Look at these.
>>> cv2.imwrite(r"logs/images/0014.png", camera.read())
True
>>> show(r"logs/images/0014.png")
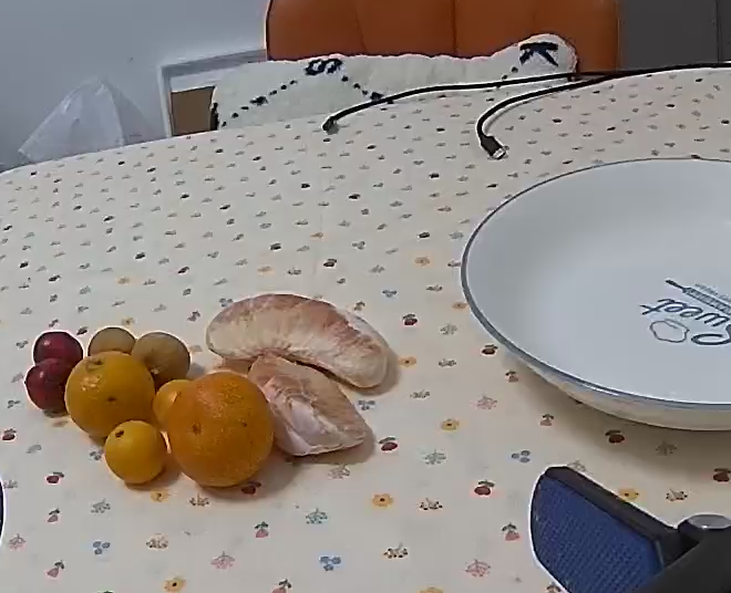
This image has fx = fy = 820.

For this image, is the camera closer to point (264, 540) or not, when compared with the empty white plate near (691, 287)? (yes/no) Yes.
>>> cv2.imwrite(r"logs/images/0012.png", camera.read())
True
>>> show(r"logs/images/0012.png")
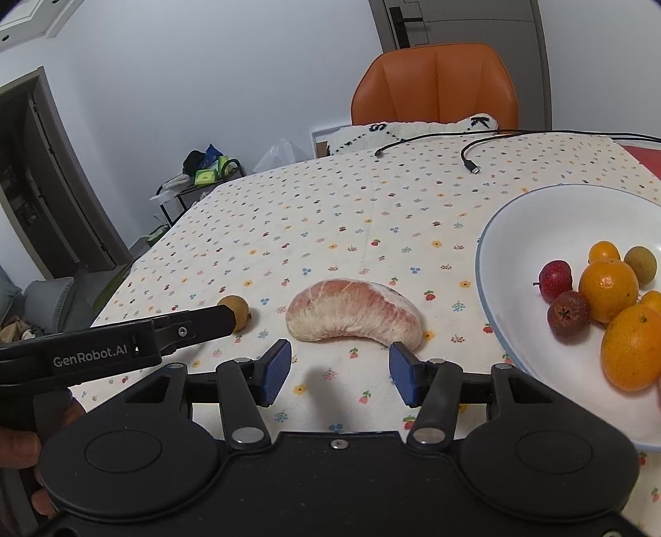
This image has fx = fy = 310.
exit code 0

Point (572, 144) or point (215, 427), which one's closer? Point (215, 427) is in front.
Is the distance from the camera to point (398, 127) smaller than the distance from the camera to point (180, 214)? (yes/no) Yes.
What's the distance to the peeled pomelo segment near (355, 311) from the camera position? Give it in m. Somewhere near 0.177 m.
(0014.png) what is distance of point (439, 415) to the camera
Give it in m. Close to 0.329 m.
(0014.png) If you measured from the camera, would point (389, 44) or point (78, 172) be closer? Point (78, 172) is in front.
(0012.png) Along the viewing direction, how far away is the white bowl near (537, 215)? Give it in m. The camera is 0.180 m from the white bowl near (537, 215).
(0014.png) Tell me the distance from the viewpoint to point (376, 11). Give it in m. Maybe 1.044 m.
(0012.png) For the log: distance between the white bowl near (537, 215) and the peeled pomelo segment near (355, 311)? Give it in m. It's about 0.142 m.
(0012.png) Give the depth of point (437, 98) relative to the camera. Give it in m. 0.720 m, roughly.
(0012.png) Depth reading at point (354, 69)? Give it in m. It's 1.324 m away.
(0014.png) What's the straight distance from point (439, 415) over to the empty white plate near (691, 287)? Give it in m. I'd say 0.140 m.
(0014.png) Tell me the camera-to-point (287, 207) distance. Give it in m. Approximately 0.524 m.
